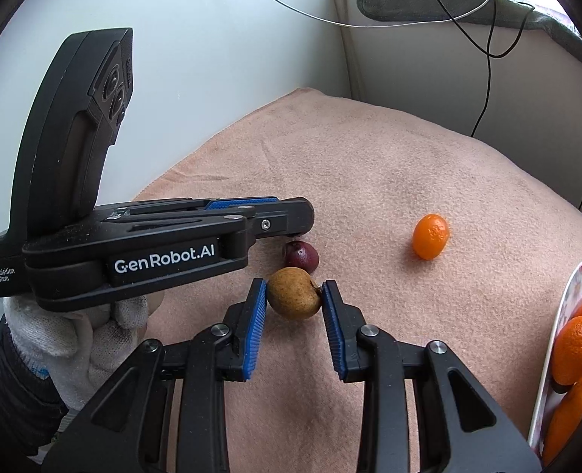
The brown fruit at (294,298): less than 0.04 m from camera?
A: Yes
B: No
B
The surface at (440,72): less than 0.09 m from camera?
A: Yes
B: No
B
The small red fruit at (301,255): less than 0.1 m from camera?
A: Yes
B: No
B
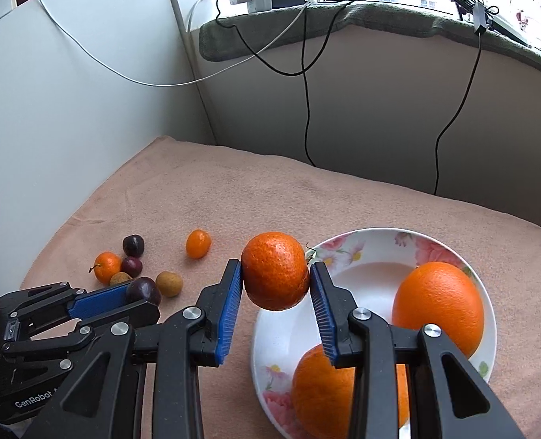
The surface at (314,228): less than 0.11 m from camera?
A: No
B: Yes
A
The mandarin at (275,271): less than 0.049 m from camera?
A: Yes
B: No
B
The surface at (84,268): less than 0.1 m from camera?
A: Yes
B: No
B
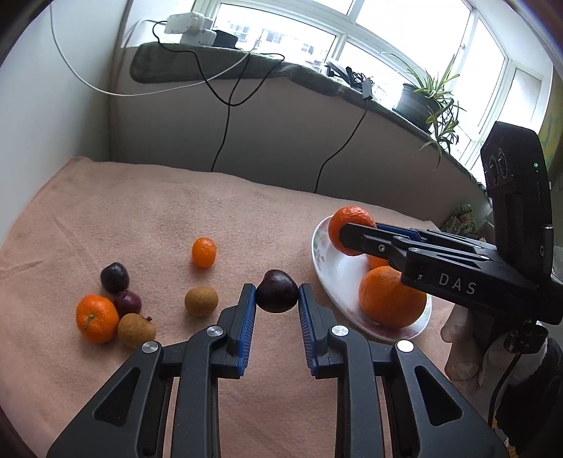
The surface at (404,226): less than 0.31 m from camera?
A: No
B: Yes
A
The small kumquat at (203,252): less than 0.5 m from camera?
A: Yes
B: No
A
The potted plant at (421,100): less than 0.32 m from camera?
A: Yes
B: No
B
